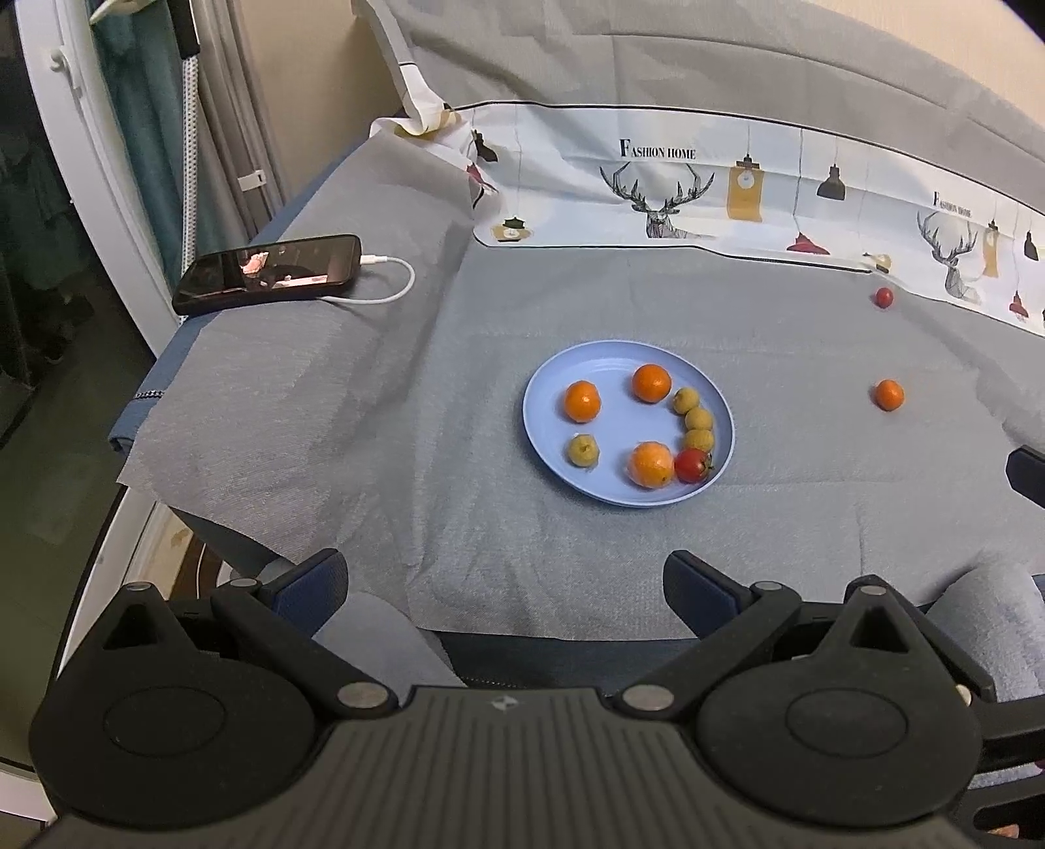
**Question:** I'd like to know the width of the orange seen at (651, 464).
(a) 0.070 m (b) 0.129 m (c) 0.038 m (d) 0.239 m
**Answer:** c

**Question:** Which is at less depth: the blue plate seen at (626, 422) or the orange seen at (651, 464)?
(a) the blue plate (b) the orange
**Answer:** b

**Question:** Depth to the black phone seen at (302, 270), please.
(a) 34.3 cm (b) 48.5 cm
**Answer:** a

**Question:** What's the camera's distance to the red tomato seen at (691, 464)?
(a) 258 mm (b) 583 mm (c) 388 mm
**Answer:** c

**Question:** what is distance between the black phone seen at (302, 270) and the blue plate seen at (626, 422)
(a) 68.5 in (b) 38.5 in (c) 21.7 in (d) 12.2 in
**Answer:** d

